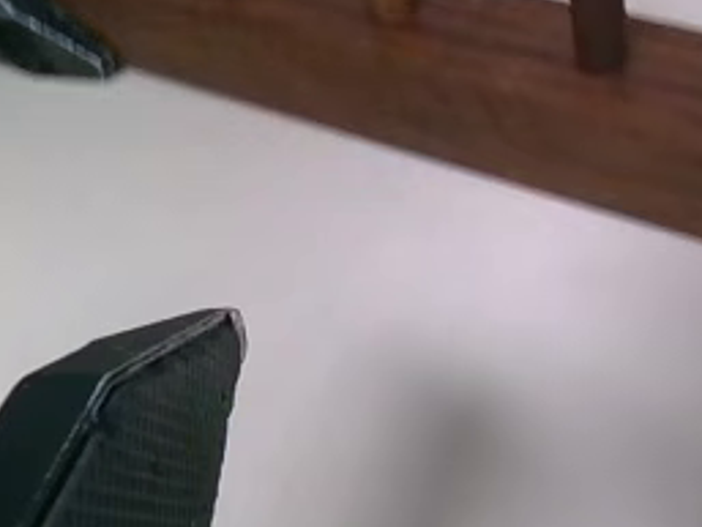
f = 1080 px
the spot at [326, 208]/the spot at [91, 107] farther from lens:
The spot at [91, 107]
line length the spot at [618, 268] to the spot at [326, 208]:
52 mm
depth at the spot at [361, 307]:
165 mm
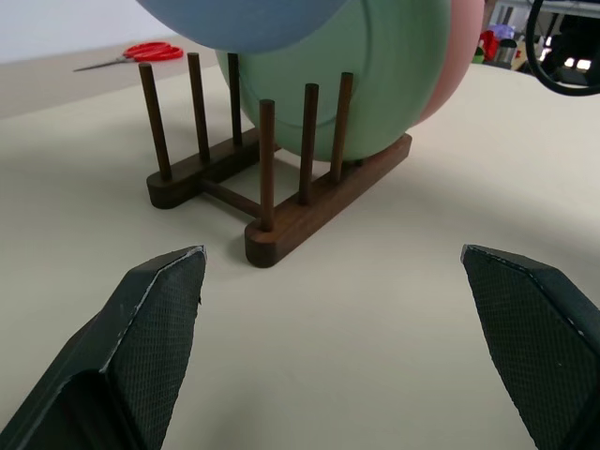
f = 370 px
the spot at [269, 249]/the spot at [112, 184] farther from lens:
The spot at [112, 184]
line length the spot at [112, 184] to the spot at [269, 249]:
152 mm
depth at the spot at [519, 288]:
76 mm
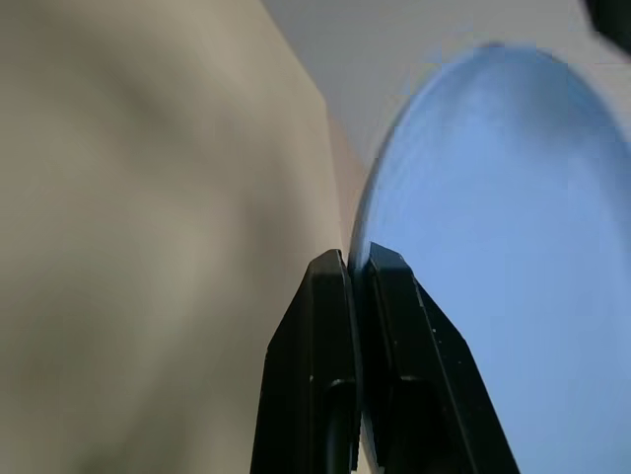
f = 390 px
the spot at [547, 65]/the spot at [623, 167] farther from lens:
The spot at [623, 167]
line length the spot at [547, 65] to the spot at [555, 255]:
75 mm
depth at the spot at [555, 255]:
160 mm
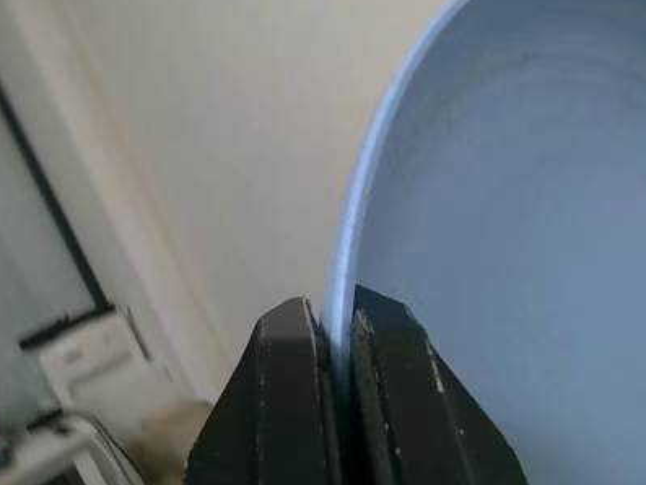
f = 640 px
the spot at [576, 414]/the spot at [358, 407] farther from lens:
The spot at [576, 414]
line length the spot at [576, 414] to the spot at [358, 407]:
81 mm
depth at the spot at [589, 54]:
150 mm
